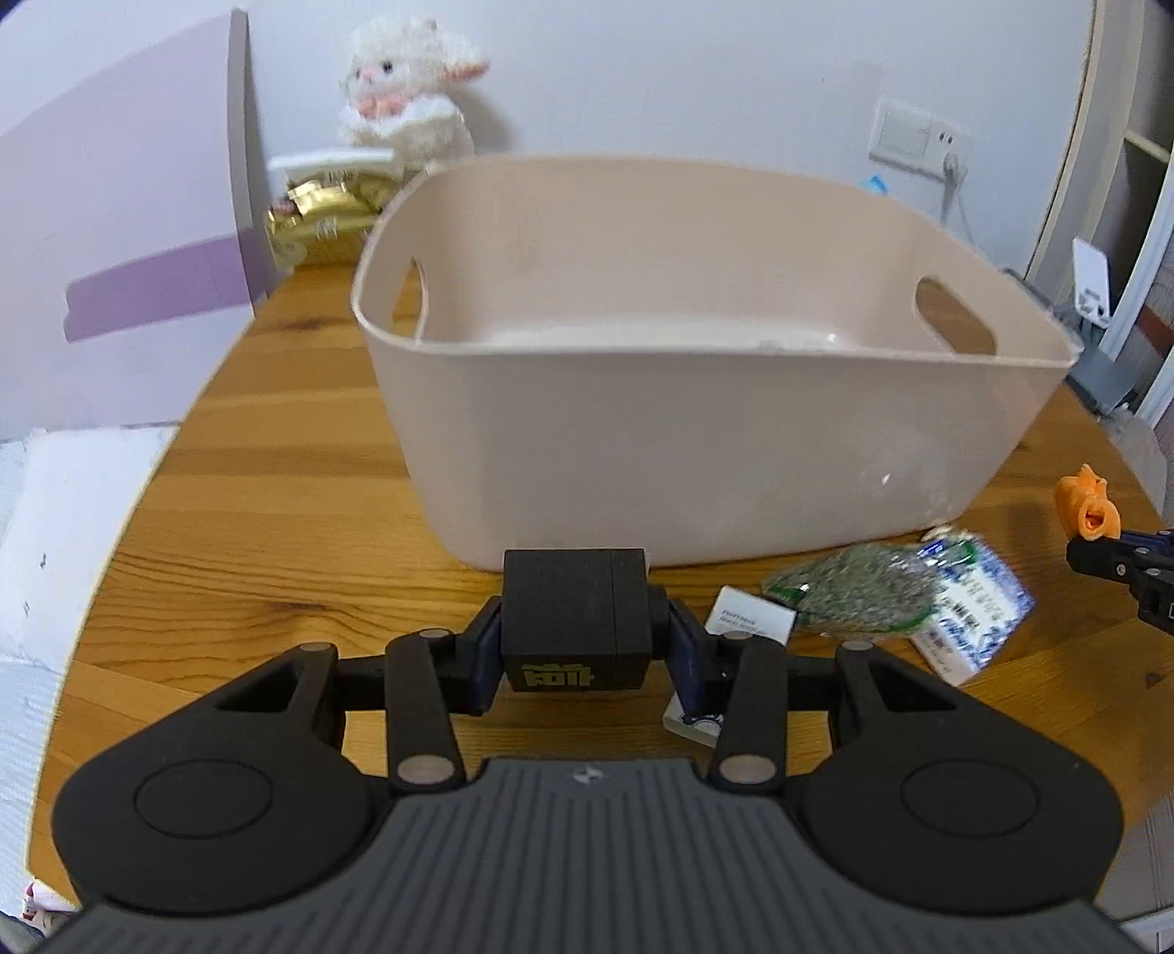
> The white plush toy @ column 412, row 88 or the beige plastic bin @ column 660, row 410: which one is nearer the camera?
Pretty sure it's the beige plastic bin.
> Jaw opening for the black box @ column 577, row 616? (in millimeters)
That'd be about 41 mm.
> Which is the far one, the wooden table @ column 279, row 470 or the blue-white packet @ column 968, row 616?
The wooden table is further.
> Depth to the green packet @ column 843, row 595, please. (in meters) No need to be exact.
Roughly 0.19 m from the viewpoint.
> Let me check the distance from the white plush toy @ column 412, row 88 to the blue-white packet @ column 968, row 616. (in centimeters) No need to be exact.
59 cm
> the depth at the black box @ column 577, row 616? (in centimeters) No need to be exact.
It's 13 cm away.
